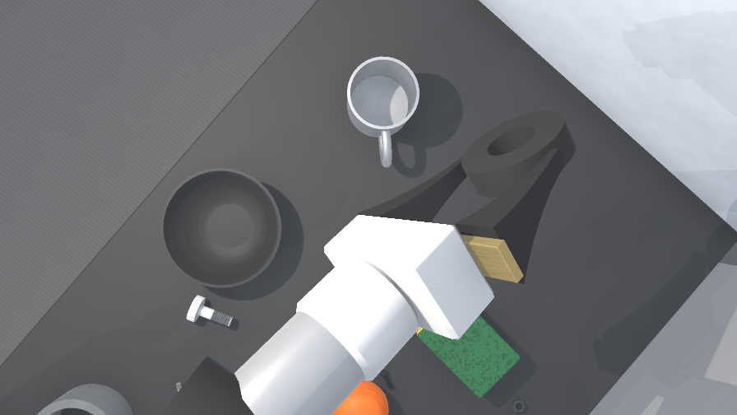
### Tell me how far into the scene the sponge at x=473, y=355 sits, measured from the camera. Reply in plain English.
60.7 centimetres from the camera.

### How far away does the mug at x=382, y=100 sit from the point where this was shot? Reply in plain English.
Looks like 62.9 centimetres.

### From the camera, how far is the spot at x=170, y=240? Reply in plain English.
59.2 centimetres from the camera.

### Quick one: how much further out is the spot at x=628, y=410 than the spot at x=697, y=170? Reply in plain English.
That's about 16.5 centimetres.

